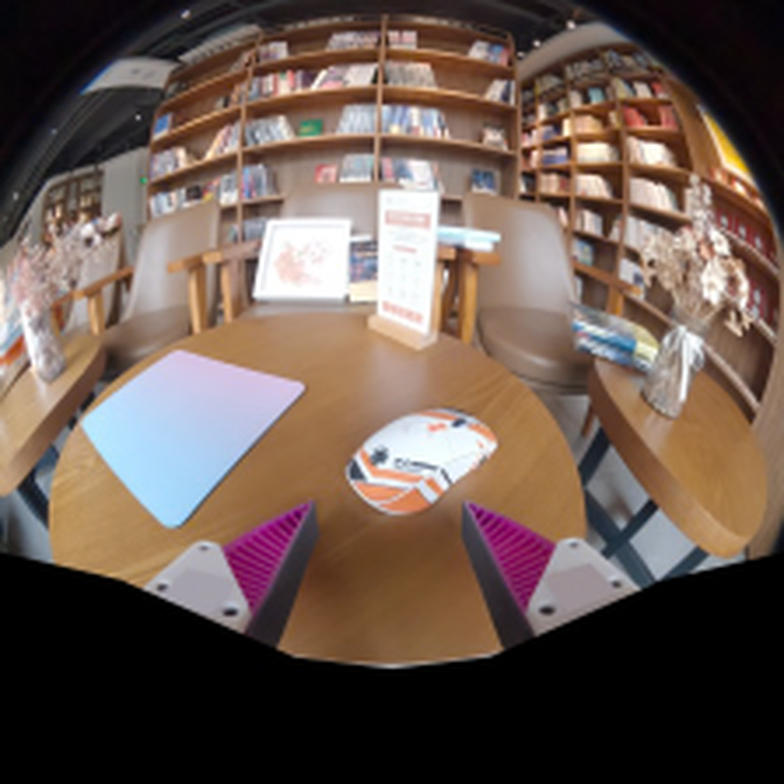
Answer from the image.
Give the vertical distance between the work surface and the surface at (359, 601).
0.0 inches
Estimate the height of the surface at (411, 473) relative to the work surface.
1.1 inches
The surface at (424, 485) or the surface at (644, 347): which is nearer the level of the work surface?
the surface at (424, 485)
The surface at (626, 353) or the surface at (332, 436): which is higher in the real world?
the surface at (626, 353)
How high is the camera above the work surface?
7.4 inches
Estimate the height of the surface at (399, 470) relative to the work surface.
1.2 inches
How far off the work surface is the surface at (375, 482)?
0.8 inches
